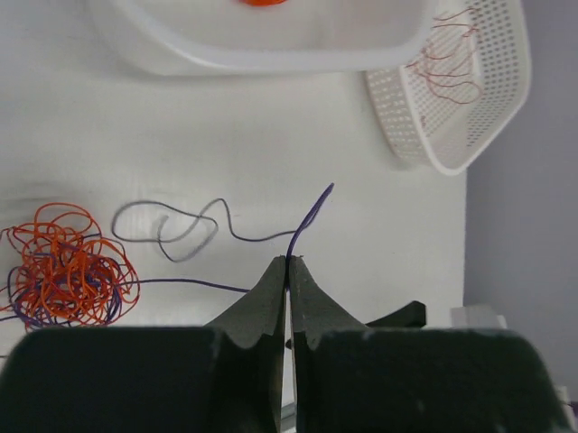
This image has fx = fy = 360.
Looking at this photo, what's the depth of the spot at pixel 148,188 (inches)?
14.6 in
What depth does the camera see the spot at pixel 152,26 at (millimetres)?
221 mm
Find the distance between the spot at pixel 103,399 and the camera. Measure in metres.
0.029 m
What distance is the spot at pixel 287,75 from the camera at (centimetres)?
44.9 cm
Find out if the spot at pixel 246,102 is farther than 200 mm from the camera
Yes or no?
Yes
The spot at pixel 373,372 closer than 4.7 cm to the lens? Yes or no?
Yes
